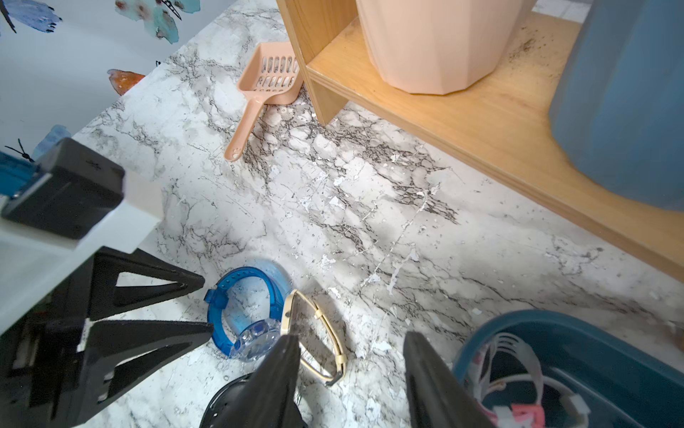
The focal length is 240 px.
Input: Which is the more faraway one, pixel [174, 374] or pixel [480, 147]?
Output: Pixel [174, 374] is deeper.
Input: What's the range from the camera to pixel [391, 217]?
Output: Somewhere near 23.7 centimeters.
Input: Tell me how far into the scene pixel [535, 329] sits, measured from the camera.
Output: 13.6 centimeters from the camera.
Input: From where this photo was taken, how far away is pixel [350, 17]?
Output: I'd estimate 23.2 centimeters.
Input: What is the direct line distance between pixel [350, 17] and pixel [187, 332]?
Output: It comes to 28.7 centimeters.
